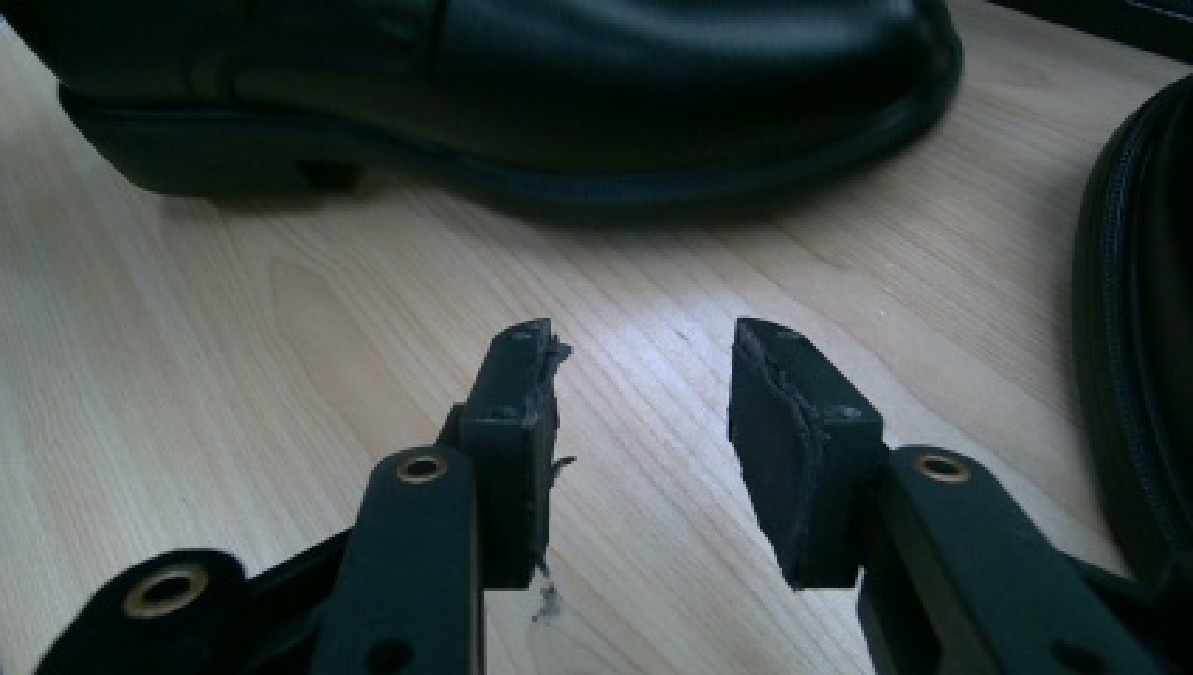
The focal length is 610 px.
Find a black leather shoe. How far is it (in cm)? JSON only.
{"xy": [623, 102], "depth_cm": 15.5}
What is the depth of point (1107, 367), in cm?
13.6
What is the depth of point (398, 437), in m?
0.181
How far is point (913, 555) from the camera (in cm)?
6.1
